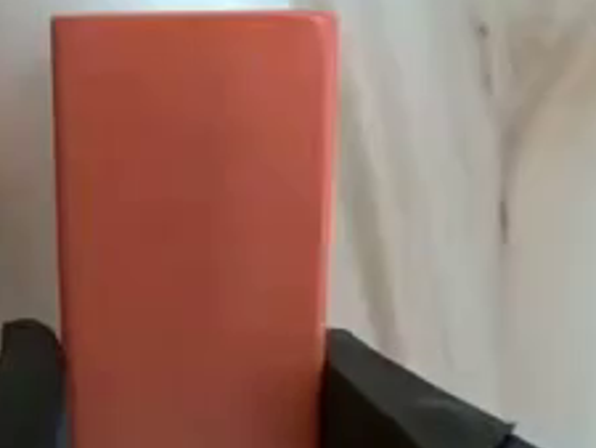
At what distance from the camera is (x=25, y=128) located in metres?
0.120

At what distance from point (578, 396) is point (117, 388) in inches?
3.48

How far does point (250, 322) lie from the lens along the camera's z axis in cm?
9.1

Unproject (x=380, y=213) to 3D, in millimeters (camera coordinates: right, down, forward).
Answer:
(12, -2, 138)

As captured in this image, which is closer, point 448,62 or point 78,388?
point 78,388

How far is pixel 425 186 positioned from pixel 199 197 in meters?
0.058

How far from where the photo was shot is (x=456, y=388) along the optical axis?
145 mm

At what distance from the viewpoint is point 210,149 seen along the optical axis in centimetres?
8.8

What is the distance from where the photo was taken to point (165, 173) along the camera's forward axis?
0.287ft

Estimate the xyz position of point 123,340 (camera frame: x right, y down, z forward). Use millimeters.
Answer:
(-18, 12, 89)

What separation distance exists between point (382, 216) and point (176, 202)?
0.056 meters

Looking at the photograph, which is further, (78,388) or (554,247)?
(554,247)

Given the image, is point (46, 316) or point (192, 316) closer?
point (192, 316)

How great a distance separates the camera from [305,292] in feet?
0.303

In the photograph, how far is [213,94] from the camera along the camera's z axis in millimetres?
87

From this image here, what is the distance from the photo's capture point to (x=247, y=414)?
9.3cm
